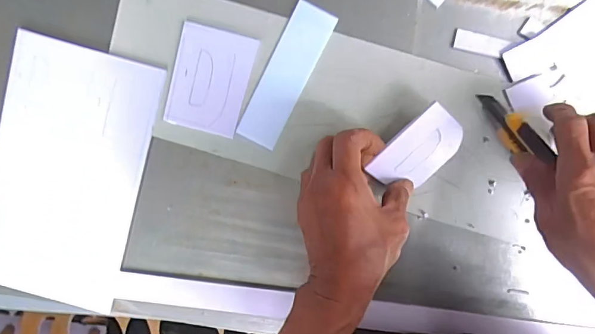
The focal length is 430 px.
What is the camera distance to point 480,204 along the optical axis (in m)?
0.393

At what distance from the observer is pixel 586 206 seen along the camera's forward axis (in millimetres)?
276

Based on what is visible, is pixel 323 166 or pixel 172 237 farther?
pixel 172 237

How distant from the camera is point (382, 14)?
1.262 ft

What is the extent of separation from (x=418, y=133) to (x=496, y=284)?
16.9 cm

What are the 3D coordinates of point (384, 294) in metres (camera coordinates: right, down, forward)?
(0.082, 0.121, 0.405)

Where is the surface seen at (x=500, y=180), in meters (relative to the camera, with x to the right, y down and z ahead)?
(0.187, 0.013, 0.387)

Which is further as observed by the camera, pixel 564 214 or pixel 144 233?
pixel 144 233

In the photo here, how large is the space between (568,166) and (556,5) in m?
0.168

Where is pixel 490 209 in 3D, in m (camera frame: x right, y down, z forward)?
(0.179, 0.039, 0.392)

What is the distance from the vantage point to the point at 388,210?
0.340 metres

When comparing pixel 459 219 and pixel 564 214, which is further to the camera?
pixel 459 219

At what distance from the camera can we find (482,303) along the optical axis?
0.405m

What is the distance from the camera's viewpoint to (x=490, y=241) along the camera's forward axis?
0.402 m

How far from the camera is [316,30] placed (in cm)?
38.7

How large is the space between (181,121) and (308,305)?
0.668 ft

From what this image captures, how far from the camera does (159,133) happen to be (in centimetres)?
41.0

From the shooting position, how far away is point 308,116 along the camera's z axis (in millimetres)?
398

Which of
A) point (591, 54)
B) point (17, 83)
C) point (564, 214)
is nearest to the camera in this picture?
point (564, 214)

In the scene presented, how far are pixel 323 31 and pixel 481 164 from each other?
18.9 centimetres

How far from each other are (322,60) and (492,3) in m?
0.158

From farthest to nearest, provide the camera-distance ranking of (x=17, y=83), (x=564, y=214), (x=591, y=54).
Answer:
(x=17, y=83)
(x=591, y=54)
(x=564, y=214)

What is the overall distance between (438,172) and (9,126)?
410mm
